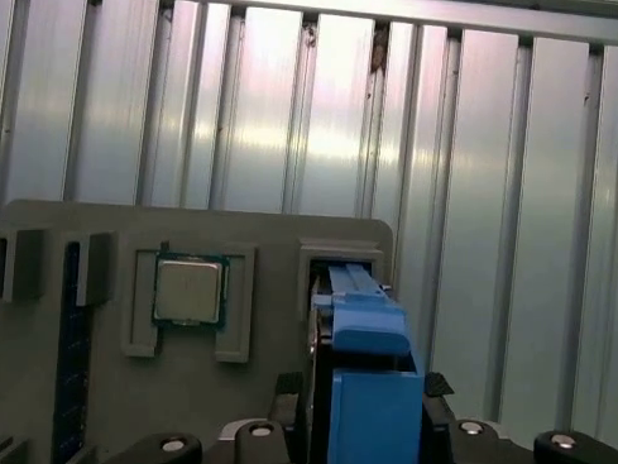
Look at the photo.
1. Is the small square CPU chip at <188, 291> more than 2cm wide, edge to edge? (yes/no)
yes
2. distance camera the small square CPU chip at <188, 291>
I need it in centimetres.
25.1cm
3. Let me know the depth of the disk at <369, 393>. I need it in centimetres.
11.3cm
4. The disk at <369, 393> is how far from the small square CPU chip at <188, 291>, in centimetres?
15.9cm
